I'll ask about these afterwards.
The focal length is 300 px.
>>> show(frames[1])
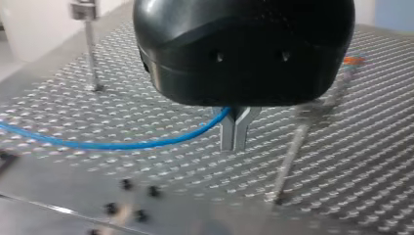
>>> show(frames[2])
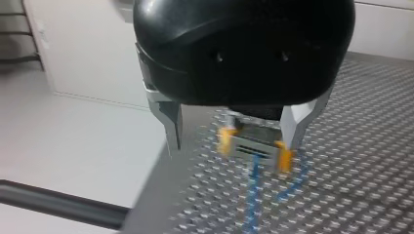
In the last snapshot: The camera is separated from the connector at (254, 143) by 28.0 cm.
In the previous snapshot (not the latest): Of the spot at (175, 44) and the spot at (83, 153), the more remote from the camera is the spot at (83, 153).
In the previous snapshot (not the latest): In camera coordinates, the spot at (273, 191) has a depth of 32.2 cm.
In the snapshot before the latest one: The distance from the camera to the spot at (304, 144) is 39.4 cm.
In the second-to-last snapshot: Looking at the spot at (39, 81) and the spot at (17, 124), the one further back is the spot at (39, 81).
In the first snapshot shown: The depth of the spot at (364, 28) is 75.7 cm.
